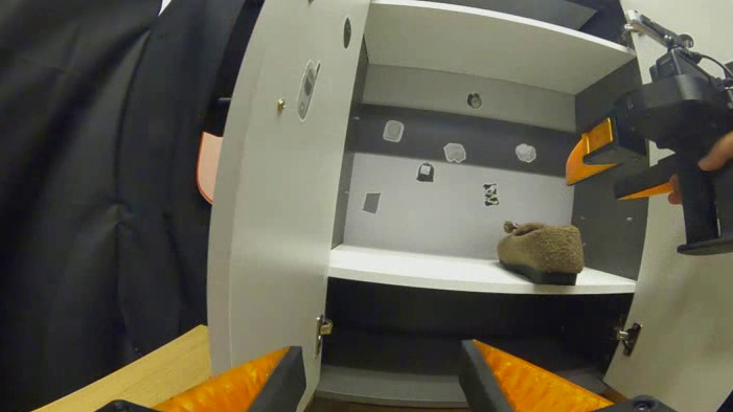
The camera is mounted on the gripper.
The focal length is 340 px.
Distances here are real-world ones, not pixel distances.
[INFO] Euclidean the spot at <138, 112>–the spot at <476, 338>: 43.7 inches
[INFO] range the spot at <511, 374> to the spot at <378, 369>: 16.6 inches
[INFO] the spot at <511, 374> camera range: 4.1 inches
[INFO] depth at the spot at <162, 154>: 34.4 inches
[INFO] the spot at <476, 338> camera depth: 24.2 inches
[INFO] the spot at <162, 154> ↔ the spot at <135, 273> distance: 16.5 inches
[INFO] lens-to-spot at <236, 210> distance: 6.4 inches
